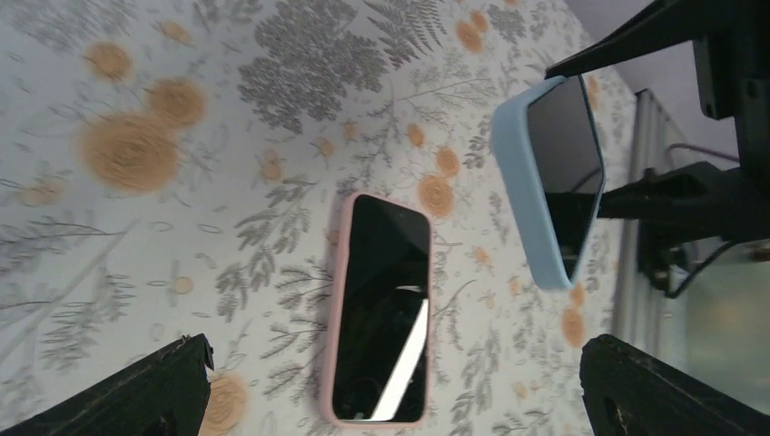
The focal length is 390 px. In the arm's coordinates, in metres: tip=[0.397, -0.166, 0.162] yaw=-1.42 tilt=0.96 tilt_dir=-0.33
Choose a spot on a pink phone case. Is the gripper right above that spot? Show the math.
Pink phone case: at (343, 247)
Going straight down, the gripper lands at: (243, 365)
Offset right in the image ≈ 0.053 m
Offset up in the image ≈ 0.073 m
Image right, in the arm's axes = (cos(yaw), sin(yaw)) = (cos(-1.42), sin(-1.42)) = (0.150, -0.989)
Image up, in the arm's axes = (-sin(yaw), cos(yaw)) = (0.989, 0.150)
Move = offset right · image right + offset up · image up = 0.053 · (0.150, -0.989) + 0.073 · (0.989, 0.150) = (0.080, -0.041) m
Goal = tip + move = (0.397, -0.166) + (0.080, -0.041) = (0.477, -0.207) m
Distance to move = √(0.080² + (-0.041)²) = 0.090 m
Lined up (within 0.02 m)? 0.090 ≥ 0.02, so no
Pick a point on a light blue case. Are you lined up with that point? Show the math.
Light blue case: at (508, 136)
Going straight down, the gripper lands at: (243, 365)
Offset right in the image ≈ 0.044 m
Offset up in the image ≈ 0.073 m
Image right, in the arm's axes = (cos(yaw), sin(yaw)) = (cos(-1.42), sin(-1.42)) = (0.150, -0.989)
Image up, in the arm's axes = (-sin(yaw), cos(yaw)) = (0.989, 0.150)
Move = offset right · image right + offset up · image up = 0.044 · (0.150, -0.989) + 0.073 · (0.989, 0.150) = (0.079, -0.033) m
Goal = tip + move = (0.397, -0.166) + (0.079, -0.033) = (0.476, -0.199) m
Distance to move = √(0.079² + (-0.033)²) = 0.086 m
Lined up (within 0.02 m)? 0.086 ≥ 0.02, so no
